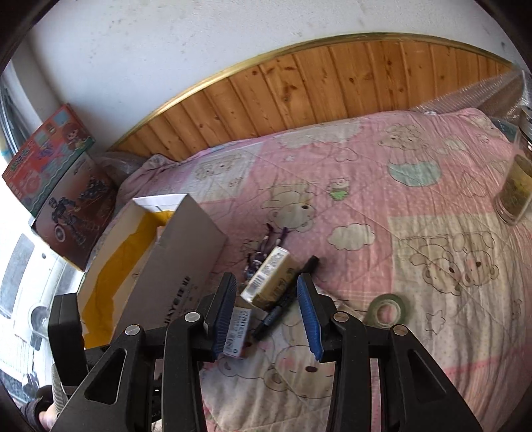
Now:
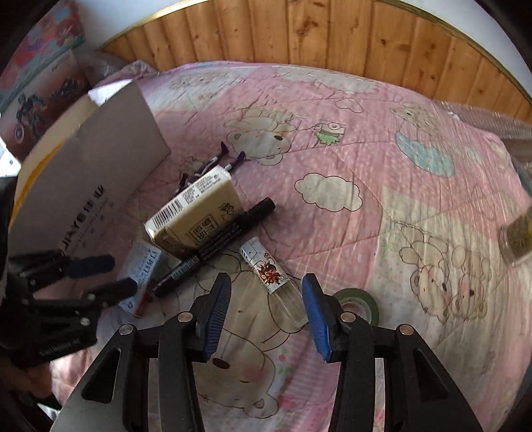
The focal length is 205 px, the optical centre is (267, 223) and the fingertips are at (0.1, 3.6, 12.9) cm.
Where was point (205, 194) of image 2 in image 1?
[277, 266]
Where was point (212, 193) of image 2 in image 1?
[280, 265]
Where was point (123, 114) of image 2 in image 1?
[188, 220]
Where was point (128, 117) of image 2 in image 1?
[192, 221]
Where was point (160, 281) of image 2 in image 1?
[253, 329]
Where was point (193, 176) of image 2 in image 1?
[256, 254]
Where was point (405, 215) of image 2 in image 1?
[408, 231]
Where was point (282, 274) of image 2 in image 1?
[336, 301]
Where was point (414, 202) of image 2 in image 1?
[413, 218]
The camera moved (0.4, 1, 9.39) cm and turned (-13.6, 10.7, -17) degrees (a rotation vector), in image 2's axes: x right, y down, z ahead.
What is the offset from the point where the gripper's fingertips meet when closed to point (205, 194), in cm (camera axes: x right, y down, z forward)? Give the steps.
Match in image 1: (277, 266)
Lens distortion: too large to triangulate
Depth by eye ≈ 14.0 cm
Right of the camera ≈ -4.4 cm
Down from the camera ≈ -2.1 cm
Offset = (right, down, depth) - fingertips = (-4.4, -2.1, 14.0) - (0.1, 3.6, 12.9) = (-4.5, -5.7, 1.1) cm
If I closed now, would that point be between the fingertips? no
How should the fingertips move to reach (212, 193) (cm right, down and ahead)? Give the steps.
Match in image 1: (280, 265)
Lens distortion: too large to triangulate
Depth by eye ≈ 14.2 cm
Right of the camera ≈ -4.0 cm
Down from the camera ≈ -2.2 cm
Offset = (right, down, depth) - fingertips = (-4.0, -2.2, 14.2) - (0.1, 3.6, 12.9) = (-4.1, -5.8, 1.3) cm
If I closed now, would that point be between the fingertips? no
